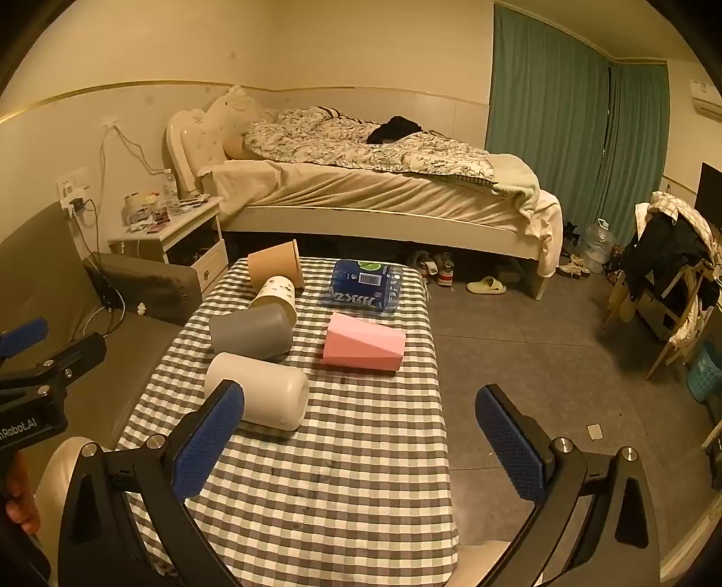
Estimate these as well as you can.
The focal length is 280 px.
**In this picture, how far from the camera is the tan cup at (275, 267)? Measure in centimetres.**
44.0

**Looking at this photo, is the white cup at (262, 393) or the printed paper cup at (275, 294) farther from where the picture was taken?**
printed paper cup

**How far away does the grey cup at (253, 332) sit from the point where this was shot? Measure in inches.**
12.8

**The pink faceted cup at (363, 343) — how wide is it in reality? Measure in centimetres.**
6.0

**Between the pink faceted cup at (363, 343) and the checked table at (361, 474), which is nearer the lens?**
checked table

